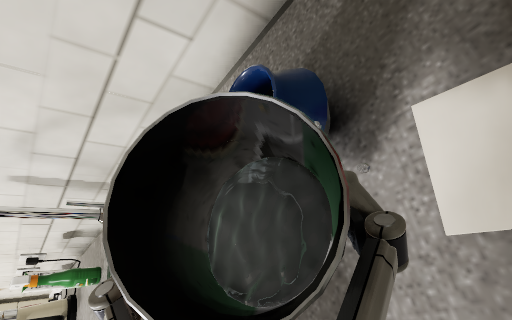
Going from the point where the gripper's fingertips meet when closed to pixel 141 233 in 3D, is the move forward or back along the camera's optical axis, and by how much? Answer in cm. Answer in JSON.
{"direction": "back", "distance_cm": 2.0}

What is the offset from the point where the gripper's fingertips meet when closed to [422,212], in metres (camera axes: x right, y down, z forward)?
(0.121, 0.011, 0.078)

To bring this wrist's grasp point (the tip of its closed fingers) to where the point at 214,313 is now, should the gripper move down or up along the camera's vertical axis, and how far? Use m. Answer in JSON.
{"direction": "down", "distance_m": 0.030}

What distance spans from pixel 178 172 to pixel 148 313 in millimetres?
61

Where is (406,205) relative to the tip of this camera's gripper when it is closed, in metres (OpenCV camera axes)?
(0.114, 0.008, 0.087)

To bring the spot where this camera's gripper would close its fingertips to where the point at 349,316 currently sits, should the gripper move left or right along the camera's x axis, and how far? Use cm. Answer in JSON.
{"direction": "right", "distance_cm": 2.6}

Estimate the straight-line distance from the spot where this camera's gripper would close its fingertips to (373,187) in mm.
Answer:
148

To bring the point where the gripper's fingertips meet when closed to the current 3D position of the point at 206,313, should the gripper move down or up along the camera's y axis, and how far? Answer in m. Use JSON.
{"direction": "down", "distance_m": 0.028}

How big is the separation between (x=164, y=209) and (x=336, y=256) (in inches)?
3.11

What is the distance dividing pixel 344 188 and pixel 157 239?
7.8 cm

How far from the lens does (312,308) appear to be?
26.8cm

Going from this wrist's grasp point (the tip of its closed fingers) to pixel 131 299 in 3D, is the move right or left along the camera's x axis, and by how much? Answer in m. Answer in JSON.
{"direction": "left", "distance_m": 0.030}

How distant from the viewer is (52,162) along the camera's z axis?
1.954 ft

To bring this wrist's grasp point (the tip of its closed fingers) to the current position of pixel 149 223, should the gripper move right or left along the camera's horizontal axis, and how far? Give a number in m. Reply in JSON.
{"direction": "left", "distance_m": 0.037}

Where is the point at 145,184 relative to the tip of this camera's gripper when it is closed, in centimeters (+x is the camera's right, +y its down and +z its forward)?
(-3.7, -1.7, -1.7)

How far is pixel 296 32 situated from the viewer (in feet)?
1.117

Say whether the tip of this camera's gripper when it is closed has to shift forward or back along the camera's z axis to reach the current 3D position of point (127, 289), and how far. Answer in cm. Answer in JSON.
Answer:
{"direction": "back", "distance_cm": 4.5}

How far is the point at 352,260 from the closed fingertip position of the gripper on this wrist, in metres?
0.154

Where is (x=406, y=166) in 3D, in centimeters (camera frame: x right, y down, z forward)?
(11.2, 0.5, 21.8)

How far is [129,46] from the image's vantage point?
0.383 meters
